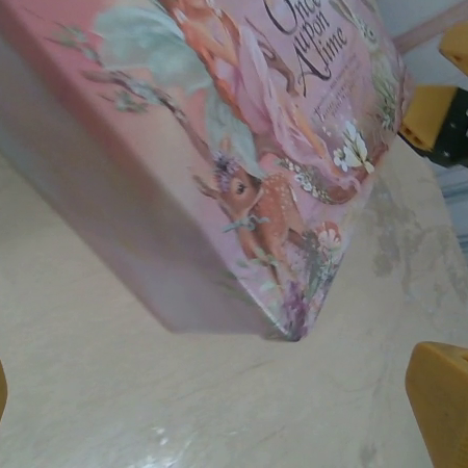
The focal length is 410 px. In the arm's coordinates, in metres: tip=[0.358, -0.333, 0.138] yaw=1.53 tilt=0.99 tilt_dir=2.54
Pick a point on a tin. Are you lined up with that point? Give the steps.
Tin: at (213, 125)
Spot straight below the gripper: (35, 357)
Offset right in the image ≈ 0.029 m
Offset up in the image ≈ 0.088 m
Image right, in the arm's axes = (cos(yaw), sin(yaw)) = (cos(1.53), sin(1.53)) = (0.041, 0.999)
Image up, in the arm's axes = (-sin(yaw), cos(yaw)) = (-0.999, 0.041)
Move = offset right × image right + offset up × image up = 0.029 × (0.041, 0.999) + 0.088 × (-0.999, 0.041) = (-0.087, 0.033) m
New position = tip + move = (0.358, -0.333) + (-0.087, 0.033) = (0.271, -0.300) m
Length of the move = √((-0.087)² + 0.033²) = 0.093 m
Lined up (within 0.02 m)? 0.093 ≥ 0.02, so no
